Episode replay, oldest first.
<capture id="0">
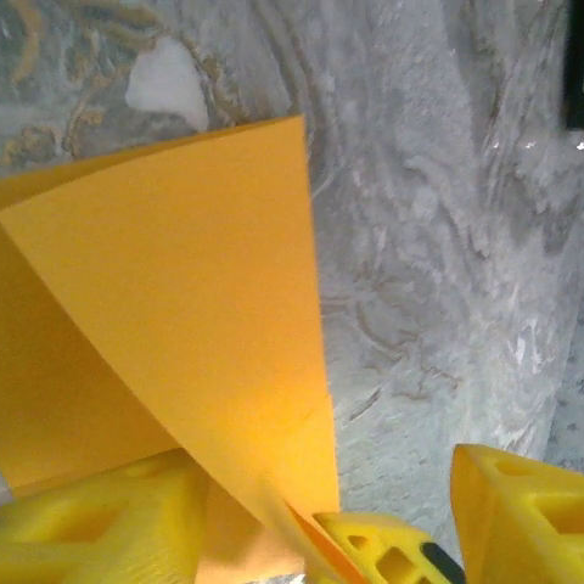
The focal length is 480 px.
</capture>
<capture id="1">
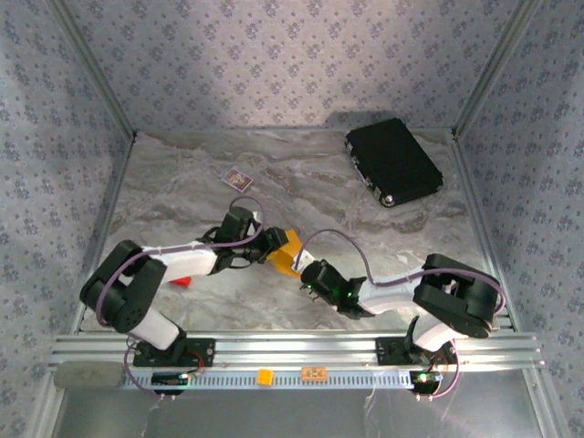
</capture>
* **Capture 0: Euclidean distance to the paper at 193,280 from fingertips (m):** 0.05
